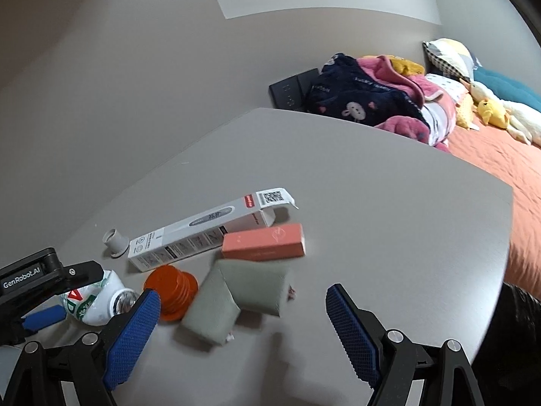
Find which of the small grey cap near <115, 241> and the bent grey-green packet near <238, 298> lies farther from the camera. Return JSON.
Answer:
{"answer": "small grey cap"}
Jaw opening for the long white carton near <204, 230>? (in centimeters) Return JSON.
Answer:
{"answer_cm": 3.5}
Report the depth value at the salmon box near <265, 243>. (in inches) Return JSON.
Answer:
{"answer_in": 7.0}
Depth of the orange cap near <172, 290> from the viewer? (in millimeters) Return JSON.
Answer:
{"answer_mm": 159}
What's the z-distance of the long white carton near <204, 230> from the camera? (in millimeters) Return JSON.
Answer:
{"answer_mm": 203}
